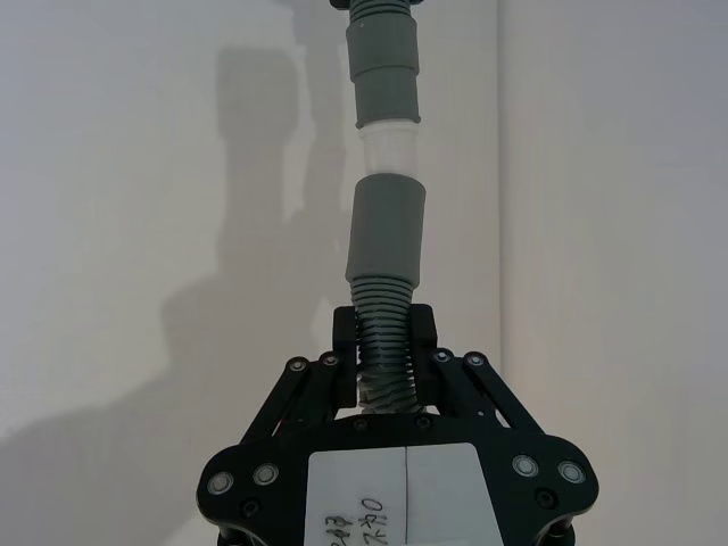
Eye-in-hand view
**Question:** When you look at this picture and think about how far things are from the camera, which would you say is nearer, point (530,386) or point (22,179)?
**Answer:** Point (22,179).

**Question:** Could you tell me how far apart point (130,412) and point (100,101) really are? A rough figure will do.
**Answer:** 17 centimetres.

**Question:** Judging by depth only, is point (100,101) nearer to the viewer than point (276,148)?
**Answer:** Yes.

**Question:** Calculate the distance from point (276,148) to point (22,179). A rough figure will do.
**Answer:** 13 centimetres.

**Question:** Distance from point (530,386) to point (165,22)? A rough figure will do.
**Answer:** 38 centimetres.

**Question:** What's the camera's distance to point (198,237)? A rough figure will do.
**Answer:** 26 centimetres.

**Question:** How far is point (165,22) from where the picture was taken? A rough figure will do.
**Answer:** 24 centimetres.

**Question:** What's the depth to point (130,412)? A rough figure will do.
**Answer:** 24 centimetres.

